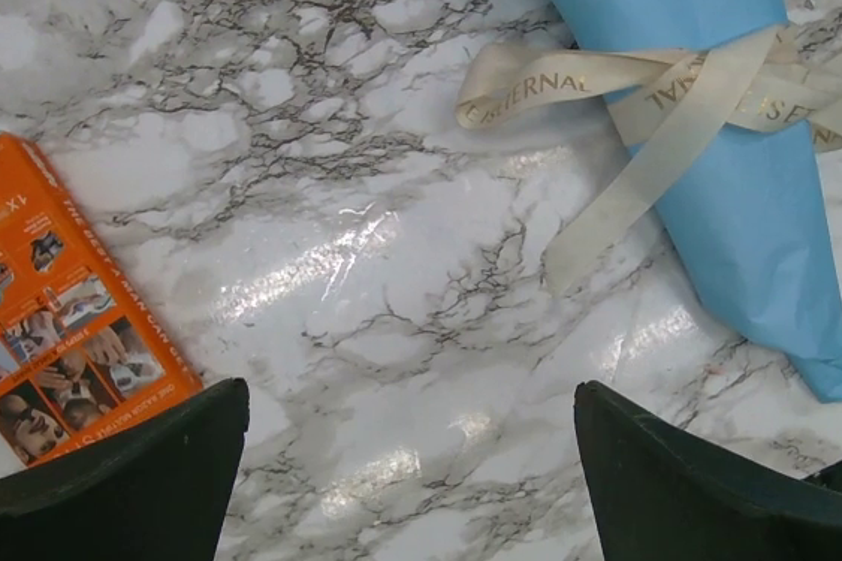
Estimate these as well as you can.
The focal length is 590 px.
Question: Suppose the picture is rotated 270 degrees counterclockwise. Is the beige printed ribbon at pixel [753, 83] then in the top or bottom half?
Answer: bottom

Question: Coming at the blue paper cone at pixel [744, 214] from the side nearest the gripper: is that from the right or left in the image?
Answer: left

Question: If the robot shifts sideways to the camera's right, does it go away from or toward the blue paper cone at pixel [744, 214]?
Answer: toward

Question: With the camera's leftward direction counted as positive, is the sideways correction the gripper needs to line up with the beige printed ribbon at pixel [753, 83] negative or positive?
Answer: negative

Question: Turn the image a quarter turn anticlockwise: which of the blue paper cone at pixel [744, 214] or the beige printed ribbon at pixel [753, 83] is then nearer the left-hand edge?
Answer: the beige printed ribbon

